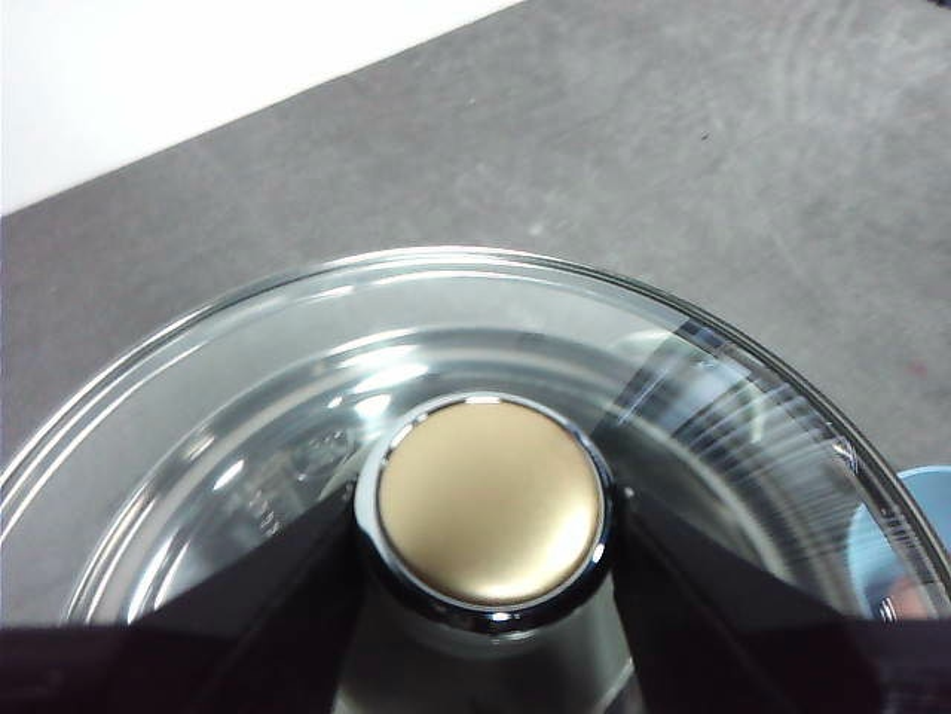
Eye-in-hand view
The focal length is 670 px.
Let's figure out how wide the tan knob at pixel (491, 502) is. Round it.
3 cm
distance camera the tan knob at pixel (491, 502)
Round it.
Around 10 cm.
